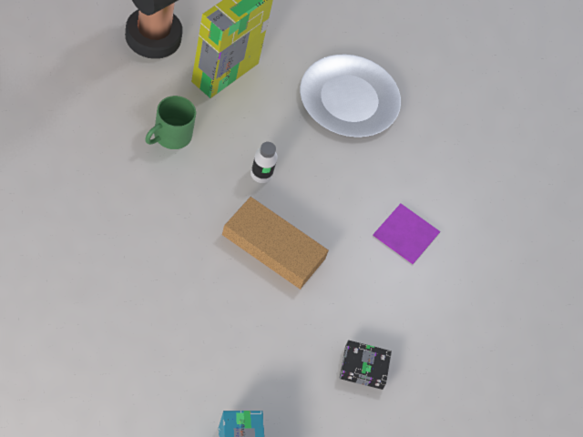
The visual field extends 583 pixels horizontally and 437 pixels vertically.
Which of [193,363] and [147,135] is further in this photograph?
[147,135]

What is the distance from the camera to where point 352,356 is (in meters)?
2.36

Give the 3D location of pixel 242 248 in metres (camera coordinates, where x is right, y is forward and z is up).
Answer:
(-0.093, 2.474, -0.059)

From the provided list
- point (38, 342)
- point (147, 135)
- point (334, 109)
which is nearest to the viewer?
point (38, 342)

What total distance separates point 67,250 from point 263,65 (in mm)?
610

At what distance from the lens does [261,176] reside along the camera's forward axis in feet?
8.34

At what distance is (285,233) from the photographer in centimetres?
246.7

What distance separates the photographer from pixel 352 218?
8.381 feet

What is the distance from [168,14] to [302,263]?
0.59 metres

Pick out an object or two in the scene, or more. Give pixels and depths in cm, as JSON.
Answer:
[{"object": "tile", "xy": [406, 233], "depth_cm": 255.1}, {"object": "box", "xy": [229, 43], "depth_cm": 253.1}]

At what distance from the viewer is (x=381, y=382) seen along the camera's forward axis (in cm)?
234.6

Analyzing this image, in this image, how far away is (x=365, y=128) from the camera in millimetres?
2663

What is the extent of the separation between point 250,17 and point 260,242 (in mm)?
446

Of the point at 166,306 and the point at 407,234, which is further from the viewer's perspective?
the point at 407,234

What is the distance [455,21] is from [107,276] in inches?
39.96

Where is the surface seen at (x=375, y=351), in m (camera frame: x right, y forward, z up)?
(0.155, 2.375, -0.246)

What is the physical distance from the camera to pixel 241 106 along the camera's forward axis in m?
2.66

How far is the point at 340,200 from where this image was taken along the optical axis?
2573 millimetres
